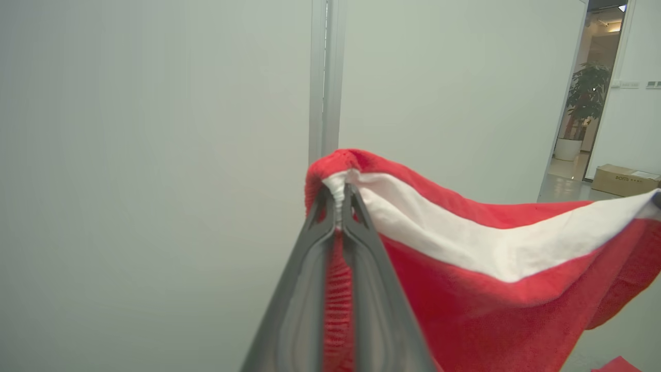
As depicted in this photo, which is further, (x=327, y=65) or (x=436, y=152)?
(x=436, y=152)

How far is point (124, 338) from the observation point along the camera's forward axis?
1.536 feet

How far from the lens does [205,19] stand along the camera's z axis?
0.401m

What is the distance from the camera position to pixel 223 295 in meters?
0.541

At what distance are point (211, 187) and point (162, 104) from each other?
0.163 metres

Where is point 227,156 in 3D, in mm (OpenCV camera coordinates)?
(-195, -39, 476)

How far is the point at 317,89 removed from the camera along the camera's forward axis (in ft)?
1.717

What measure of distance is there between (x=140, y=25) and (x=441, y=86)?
26.42 inches

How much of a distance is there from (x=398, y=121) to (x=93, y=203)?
64.8 centimetres

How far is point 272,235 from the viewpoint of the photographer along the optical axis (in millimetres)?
560

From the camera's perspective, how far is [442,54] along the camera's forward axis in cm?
65.7

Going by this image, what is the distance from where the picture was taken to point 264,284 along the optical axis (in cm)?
58.1

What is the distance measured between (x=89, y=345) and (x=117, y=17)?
22.75 inches

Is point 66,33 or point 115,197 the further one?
point 115,197

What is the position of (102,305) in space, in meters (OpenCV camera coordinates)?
(-0.418, 0.236, 0.438)

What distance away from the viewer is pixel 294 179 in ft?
1.808

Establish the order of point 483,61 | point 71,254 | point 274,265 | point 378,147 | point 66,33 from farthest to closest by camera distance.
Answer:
point 483,61 > point 378,147 > point 274,265 > point 71,254 > point 66,33

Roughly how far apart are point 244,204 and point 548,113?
3.778 ft

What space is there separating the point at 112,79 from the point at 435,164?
0.753 meters

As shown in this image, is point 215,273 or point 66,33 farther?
point 215,273

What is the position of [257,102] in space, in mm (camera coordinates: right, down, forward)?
(-138, -141, 474)

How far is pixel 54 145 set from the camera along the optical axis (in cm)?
35.7

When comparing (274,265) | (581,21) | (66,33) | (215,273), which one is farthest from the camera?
(581,21)
